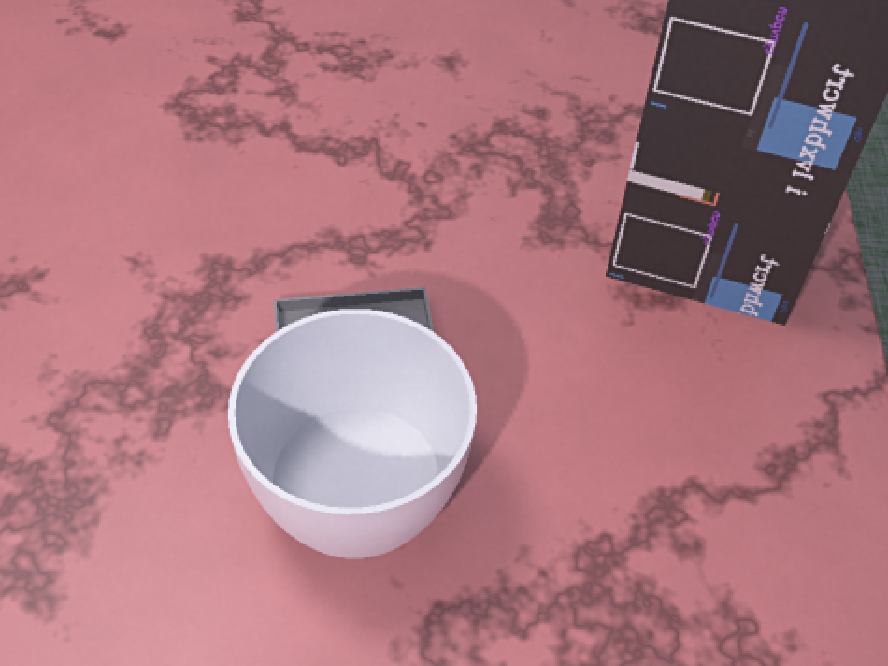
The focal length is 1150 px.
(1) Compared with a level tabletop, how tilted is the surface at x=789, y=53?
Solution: 90 deg
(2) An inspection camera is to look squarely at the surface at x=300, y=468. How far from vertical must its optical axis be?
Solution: 0 deg
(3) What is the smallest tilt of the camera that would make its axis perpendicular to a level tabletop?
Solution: 38 deg
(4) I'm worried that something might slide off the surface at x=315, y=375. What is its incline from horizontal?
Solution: 77 deg
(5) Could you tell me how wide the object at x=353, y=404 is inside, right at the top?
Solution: 4.0 in
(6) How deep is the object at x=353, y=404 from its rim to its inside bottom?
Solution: 2.4 in
